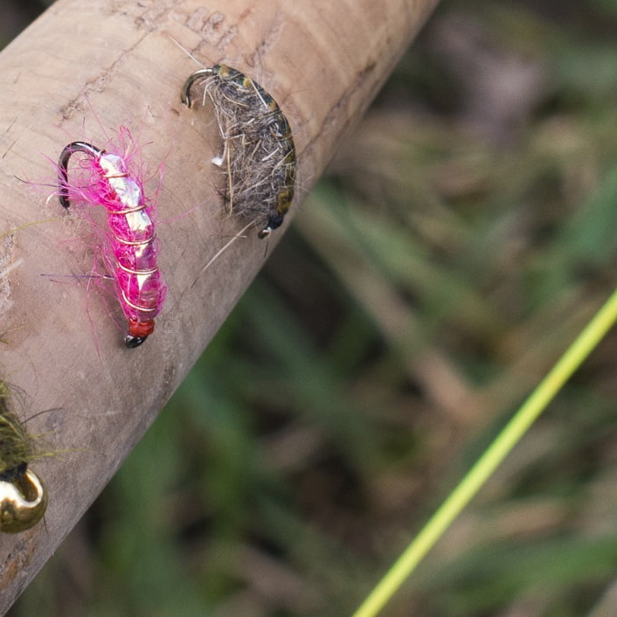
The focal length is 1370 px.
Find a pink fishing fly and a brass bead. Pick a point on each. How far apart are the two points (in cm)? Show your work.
Pink fishing fly: pixel (122, 232), depth ≈ 9.2 cm
Brass bead: pixel (12, 501), depth ≈ 8.5 cm
Difference in the image plane ≈ 1.8 cm
Depth difference = 9.2 - 8.5 = 0.7 cm
Total distance = sqrt(difference in the image plane^2 + depth difference^2) = sqrt(1.8^2 + 0.7^2) = 1.9 cm
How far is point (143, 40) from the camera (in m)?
0.099
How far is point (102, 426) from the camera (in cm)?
9.2
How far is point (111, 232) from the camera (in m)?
0.092
